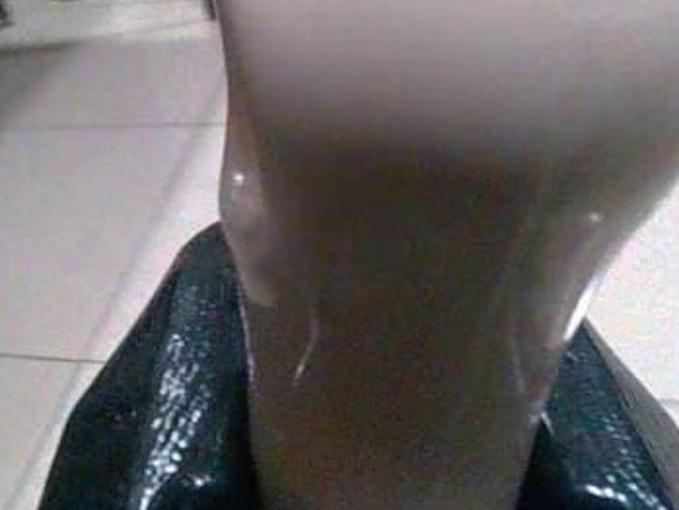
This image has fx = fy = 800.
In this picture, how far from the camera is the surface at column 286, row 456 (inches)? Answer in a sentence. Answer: Relative to the camera, the surface at column 286, row 456 sits at a depth of 2.3 inches.
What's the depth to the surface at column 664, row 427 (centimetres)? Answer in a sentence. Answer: Relative to the camera, the surface at column 664, row 427 sits at a depth of 7.8 centimetres.
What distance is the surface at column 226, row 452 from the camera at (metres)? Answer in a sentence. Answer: The surface at column 226, row 452 is at a depth of 0.058 metres.
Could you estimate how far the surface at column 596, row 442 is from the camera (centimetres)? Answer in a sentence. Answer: Seen from the camera, the surface at column 596, row 442 lies at a depth of 6.3 centimetres.
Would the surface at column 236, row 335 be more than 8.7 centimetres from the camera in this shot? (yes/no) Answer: No.
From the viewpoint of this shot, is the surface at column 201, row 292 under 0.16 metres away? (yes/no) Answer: Yes.
